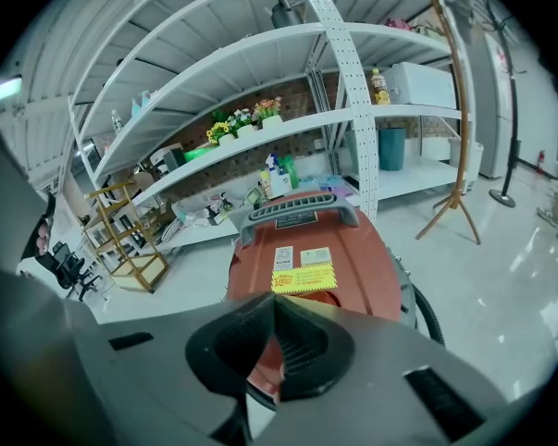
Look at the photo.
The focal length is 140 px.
which nearer the yellow sticker located at (303, 278) or the teal bin located at (391, 146)	yellow sticker
which nearer the spot at (171, 131) or the spot at (169, 210)	spot at (171, 131)
which nearer the spot at (159, 259) or the spot at (171, 116)	spot at (171, 116)
which nearer the spot at (235, 156) or the spot at (244, 233)	spot at (244, 233)
the spot at (198, 140) depth estimate (centimetres)	111.3
estimated 3D distance, the spot at (159, 259) to the teal bin located at (391, 146) (centimetres)	199.6
